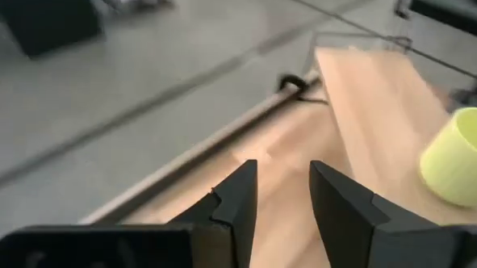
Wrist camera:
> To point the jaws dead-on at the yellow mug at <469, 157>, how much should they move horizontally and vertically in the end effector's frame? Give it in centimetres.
Right by 20.3 centimetres, down by 6.6 centimetres.
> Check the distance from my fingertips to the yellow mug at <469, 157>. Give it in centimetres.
About 25.5 centimetres.
